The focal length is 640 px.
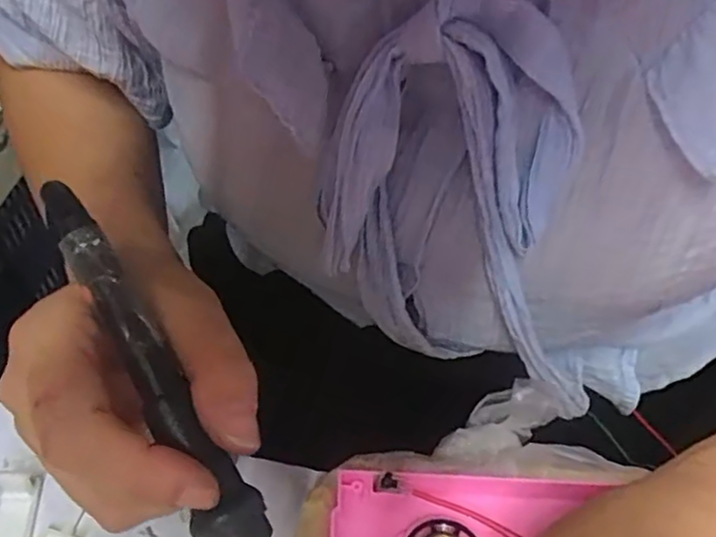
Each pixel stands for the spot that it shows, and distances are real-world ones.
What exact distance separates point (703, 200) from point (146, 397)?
196 mm

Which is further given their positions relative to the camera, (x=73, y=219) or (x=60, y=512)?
(x=60, y=512)

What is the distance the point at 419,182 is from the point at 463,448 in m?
0.108

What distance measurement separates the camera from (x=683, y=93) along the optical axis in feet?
0.664

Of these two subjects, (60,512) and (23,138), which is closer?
(60,512)

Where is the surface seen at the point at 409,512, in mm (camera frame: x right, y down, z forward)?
(19, 92, 238)

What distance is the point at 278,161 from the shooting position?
0.873 ft

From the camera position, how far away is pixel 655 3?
0.650 ft

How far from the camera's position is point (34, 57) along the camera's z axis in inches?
13.34

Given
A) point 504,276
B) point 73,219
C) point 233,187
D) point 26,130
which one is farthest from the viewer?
point 26,130

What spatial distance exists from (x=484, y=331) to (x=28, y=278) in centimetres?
71.0

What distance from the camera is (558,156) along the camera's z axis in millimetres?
230

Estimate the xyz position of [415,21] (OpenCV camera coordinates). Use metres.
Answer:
(0.016, -0.073, 0.203)

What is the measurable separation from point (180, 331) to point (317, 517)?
8.9cm

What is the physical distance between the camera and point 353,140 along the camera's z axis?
0.216 metres

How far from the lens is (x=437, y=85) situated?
23.7 centimetres

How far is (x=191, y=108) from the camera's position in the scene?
0.284 m

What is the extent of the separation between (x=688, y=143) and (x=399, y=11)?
98mm

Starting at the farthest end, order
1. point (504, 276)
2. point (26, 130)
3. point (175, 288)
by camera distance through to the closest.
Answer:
point (26, 130) > point (504, 276) > point (175, 288)

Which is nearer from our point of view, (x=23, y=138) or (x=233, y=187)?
(x=233, y=187)

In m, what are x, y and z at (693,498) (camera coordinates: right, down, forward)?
(0.092, 0.064, 0.185)

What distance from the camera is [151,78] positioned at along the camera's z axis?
0.348 meters

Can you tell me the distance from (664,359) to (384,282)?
19.8 centimetres
